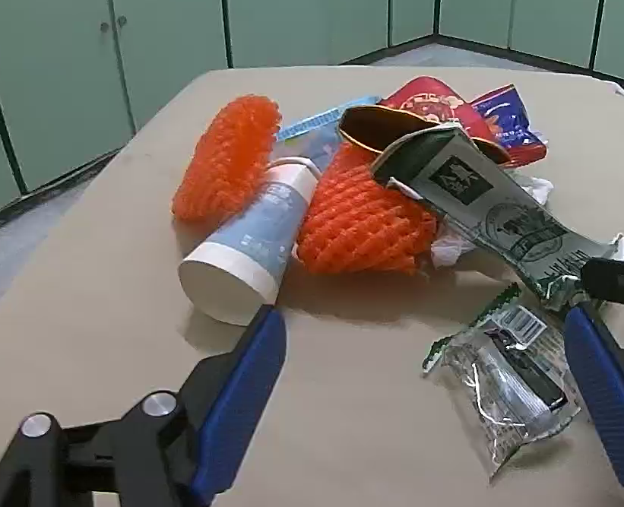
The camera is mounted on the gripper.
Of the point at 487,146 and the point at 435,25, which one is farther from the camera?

The point at 435,25.

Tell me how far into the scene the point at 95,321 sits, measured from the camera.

Around 10.2 inches.

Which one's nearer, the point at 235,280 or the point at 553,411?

The point at 553,411.

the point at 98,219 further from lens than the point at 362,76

No.

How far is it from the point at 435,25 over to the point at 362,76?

Around 85.4 inches.

